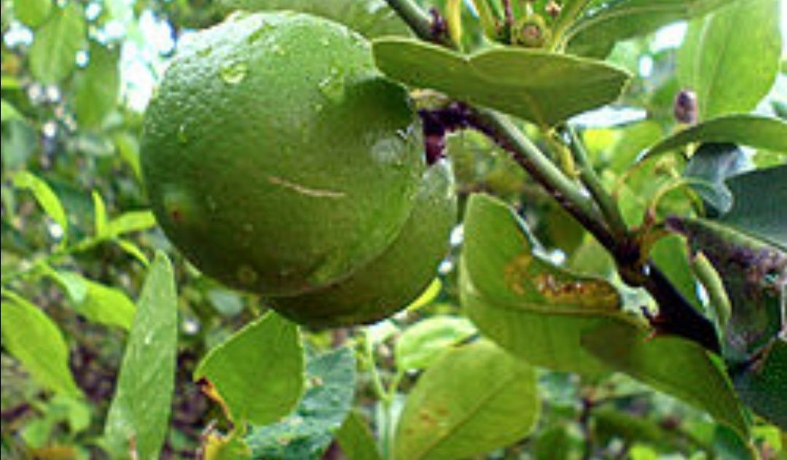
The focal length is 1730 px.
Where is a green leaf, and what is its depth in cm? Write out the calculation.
Location: (504, 78)
Opposite edges: (374, 57), (618, 95)
Span in the image = sqrt((618 - 374)^2 + (95 - 57)^2) = 247 px
Real span: about 5.2 cm
Distance from the camera = focal length * real span / span in the image = 1730 * 5.2 / 247 = 36.4 cm
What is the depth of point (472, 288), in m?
0.48
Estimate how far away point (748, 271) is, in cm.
41.4
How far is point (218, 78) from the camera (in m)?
0.37
